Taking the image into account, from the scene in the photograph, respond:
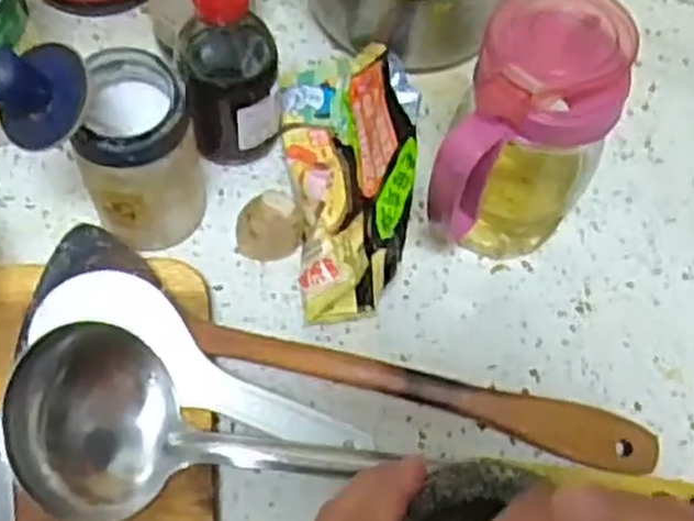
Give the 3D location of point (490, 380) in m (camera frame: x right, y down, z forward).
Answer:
(0.083, 0.070, 0.487)

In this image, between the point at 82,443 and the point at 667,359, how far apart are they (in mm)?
333

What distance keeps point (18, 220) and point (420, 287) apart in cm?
25.0

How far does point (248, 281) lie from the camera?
503 mm

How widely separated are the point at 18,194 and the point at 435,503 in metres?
0.34

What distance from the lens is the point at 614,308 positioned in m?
0.51

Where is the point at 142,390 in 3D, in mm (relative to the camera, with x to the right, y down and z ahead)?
(-102, 65, 419)

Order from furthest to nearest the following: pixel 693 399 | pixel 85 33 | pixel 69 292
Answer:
pixel 85 33, pixel 693 399, pixel 69 292

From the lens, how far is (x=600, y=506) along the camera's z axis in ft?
0.78

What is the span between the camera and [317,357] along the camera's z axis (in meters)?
0.45

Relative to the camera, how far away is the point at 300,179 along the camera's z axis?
1.686 feet

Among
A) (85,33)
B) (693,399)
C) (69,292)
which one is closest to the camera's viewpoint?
(69,292)

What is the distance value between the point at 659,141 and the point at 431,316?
0.692 feet

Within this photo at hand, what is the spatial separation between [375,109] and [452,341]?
15.8cm

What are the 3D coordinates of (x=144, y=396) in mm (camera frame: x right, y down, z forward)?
(-101, 68, 419)

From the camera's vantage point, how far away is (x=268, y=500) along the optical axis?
1.473ft

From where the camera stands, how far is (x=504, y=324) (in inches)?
19.86

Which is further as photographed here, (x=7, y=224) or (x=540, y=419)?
(x=7, y=224)

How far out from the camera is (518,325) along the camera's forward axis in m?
0.51

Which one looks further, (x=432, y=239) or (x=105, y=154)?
(x=432, y=239)

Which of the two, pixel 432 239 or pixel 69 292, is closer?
pixel 69 292

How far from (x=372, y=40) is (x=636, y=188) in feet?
0.66

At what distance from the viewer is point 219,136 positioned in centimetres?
51.8
